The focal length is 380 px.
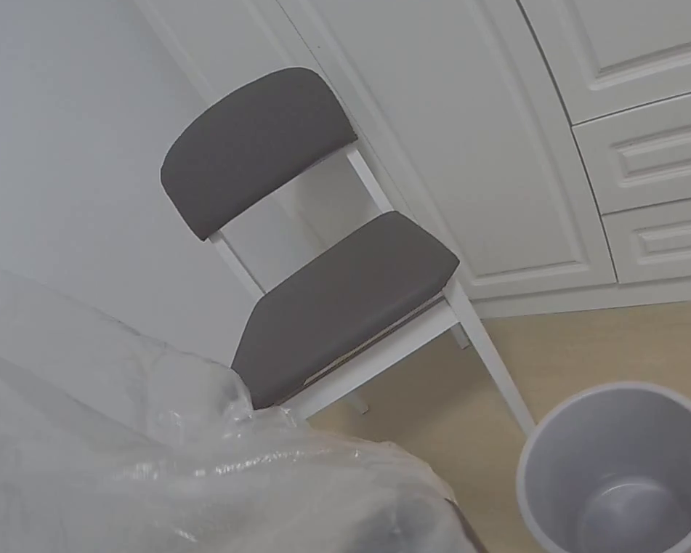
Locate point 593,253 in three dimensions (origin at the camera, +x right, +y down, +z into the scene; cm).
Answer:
(50.7, -5.6, 67.2)

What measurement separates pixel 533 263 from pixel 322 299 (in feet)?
1.629

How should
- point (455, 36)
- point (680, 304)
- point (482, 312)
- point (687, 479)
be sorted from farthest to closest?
point (482, 312), point (680, 304), point (455, 36), point (687, 479)

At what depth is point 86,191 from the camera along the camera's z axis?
936 millimetres

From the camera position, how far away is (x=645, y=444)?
14.82 inches

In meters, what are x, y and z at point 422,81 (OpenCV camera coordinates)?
(0.133, -0.364, 0.651)

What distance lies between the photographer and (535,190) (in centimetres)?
66.5

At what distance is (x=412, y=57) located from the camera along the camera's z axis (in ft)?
2.064

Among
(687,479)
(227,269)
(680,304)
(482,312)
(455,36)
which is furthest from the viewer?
(227,269)

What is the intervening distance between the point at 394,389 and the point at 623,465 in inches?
25.02

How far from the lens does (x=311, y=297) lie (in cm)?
62.8

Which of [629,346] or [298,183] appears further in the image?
[298,183]

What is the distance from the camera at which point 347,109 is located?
0.777 meters

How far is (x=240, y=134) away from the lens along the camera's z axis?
0.718m

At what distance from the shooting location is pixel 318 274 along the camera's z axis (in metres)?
0.702

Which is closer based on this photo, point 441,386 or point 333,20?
point 333,20

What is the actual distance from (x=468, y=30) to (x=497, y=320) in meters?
0.706

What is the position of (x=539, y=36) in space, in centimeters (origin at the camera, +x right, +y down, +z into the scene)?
(28.8, -38.3, 48.8)

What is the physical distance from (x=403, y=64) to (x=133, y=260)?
0.858 meters

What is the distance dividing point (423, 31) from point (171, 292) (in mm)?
926

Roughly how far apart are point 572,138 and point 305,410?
0.622 m

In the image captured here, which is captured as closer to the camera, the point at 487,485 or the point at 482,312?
the point at 487,485

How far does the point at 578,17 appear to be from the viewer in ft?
1.431
